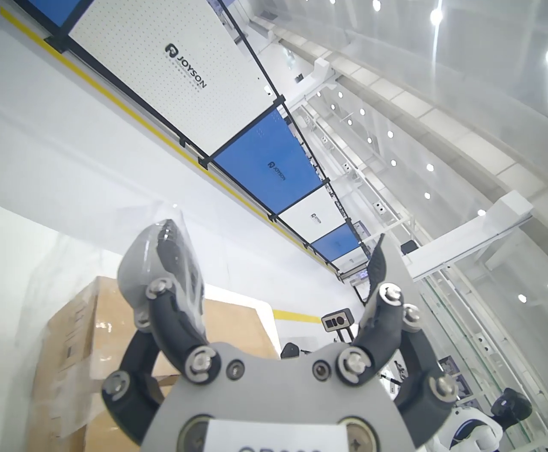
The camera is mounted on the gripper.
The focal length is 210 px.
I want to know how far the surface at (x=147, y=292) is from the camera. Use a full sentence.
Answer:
The surface at (x=147, y=292) appears at a camera distance of 0.074 m.
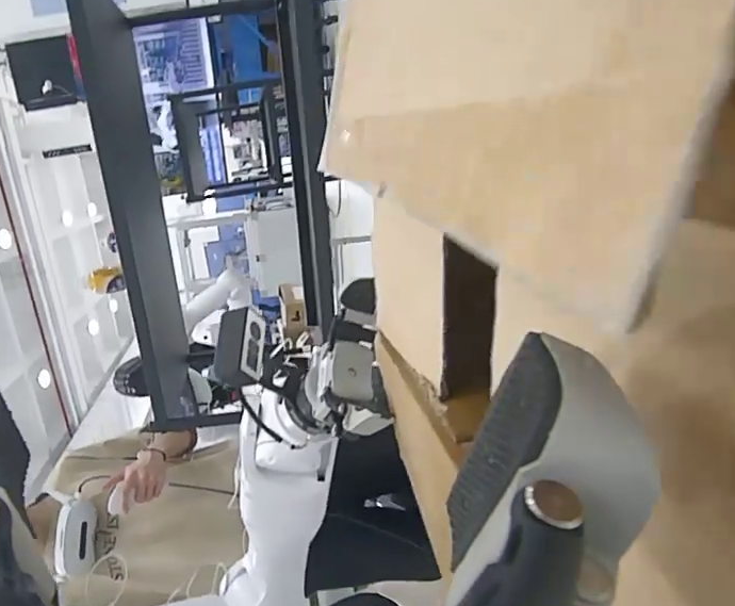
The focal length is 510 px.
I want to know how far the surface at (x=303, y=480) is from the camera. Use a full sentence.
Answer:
The surface at (x=303, y=480) appears at a camera distance of 0.585 m.
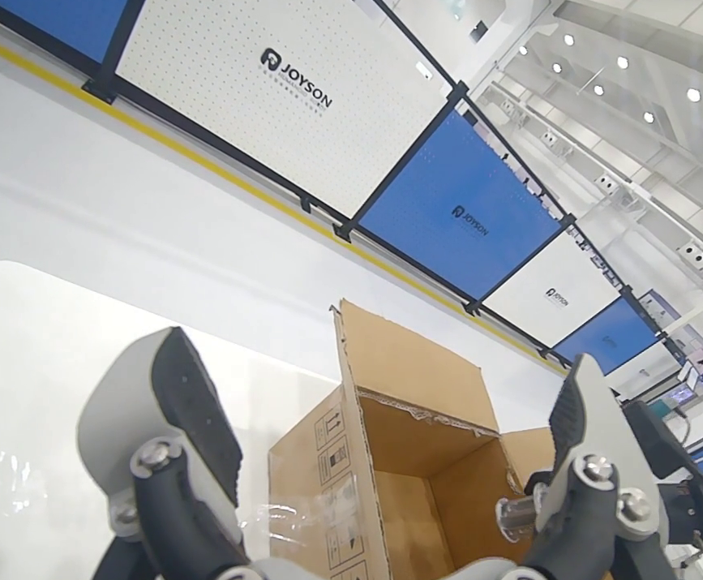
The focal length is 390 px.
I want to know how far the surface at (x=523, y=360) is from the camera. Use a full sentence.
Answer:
The surface at (x=523, y=360) appears at a camera distance of 3.534 m.
